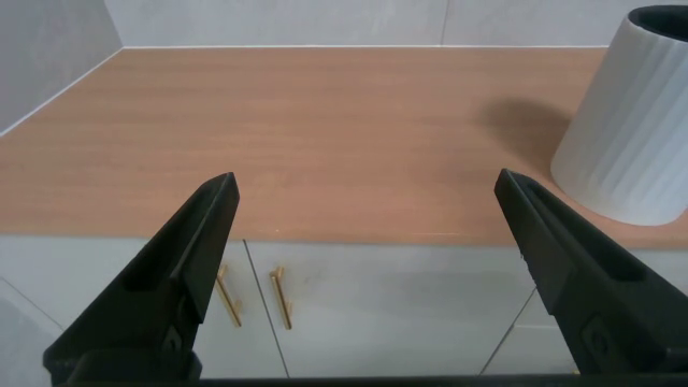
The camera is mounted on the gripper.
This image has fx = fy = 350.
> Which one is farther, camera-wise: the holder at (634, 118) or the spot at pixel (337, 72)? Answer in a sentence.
The spot at pixel (337, 72) is farther.
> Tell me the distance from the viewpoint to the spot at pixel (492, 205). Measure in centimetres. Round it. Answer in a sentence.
It's roughly 44 cm from the lens.
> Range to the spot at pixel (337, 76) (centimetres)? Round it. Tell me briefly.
Estimated at 71 cm.
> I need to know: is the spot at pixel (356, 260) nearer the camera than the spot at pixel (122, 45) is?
yes
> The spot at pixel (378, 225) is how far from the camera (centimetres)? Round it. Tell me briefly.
42 cm from the camera.
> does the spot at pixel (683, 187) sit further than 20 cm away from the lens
yes
